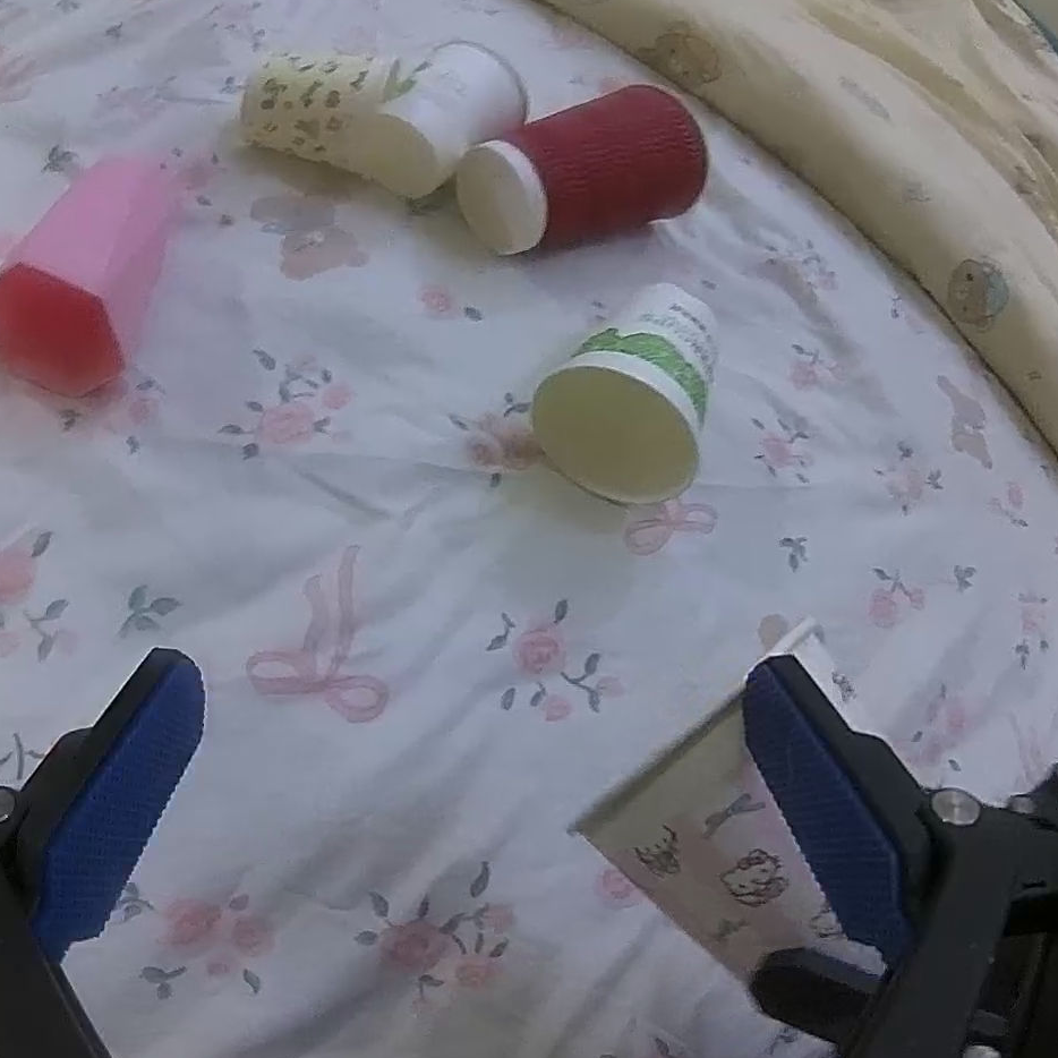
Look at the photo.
If x runs from the photo's left edge rightward, is the pink cup seen at (67, 300)'s x minus the white cup seen at (621, 412)'s x positive?
=> no
Suppose each object is pasted where the other one was. Is the white cup seen at (621, 412) now to the right or left of the pink cup seen at (67, 300)?
=> left
Going from the top of the image toward the bottom, which do you get to later: the dark red ribbed cup seen at (602, 167) or the white cup seen at (621, 412)?
=> the white cup
